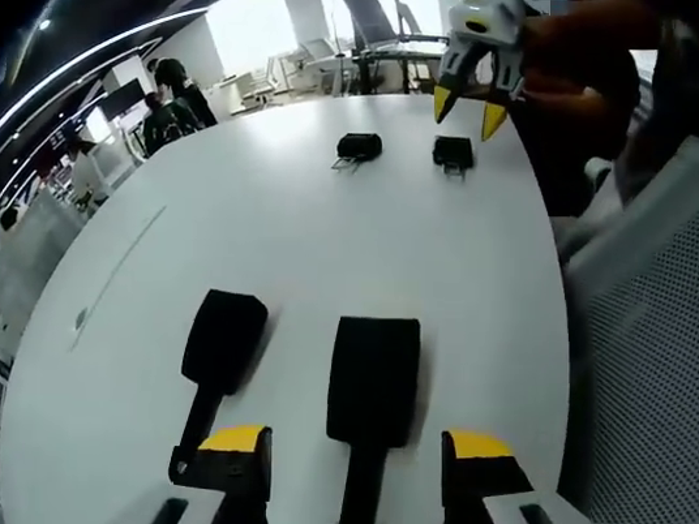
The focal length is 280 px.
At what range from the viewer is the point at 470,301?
189 millimetres

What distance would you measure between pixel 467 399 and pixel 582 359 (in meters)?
0.104

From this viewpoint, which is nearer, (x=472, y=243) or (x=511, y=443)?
(x=511, y=443)

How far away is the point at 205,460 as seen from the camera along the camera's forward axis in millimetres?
65

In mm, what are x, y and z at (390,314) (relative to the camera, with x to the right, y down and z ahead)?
(29, 38, 194)

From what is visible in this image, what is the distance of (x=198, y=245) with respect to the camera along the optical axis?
298 millimetres

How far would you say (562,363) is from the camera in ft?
0.466

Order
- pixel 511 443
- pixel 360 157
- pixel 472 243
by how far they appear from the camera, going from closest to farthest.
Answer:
1. pixel 511 443
2. pixel 472 243
3. pixel 360 157

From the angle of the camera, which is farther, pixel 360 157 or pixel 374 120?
pixel 374 120

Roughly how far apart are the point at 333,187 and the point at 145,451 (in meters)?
0.333

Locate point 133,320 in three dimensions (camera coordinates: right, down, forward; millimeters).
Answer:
(-251, 57, 245)

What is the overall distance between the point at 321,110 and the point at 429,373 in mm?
566

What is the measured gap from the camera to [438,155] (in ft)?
1.005

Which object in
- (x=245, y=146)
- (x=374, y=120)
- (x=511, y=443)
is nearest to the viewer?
(x=511, y=443)

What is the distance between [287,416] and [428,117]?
1.554 feet

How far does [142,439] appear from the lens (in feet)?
0.498

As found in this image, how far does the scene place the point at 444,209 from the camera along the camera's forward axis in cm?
25.7

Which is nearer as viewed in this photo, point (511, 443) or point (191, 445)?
point (511, 443)

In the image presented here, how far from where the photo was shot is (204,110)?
2299 mm

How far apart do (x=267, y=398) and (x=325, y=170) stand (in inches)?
10.89

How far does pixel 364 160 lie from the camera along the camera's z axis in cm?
34.2

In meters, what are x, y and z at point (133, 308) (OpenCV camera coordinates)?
(-0.261, 0.046, 0.257)

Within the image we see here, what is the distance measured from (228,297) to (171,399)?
0.105 metres
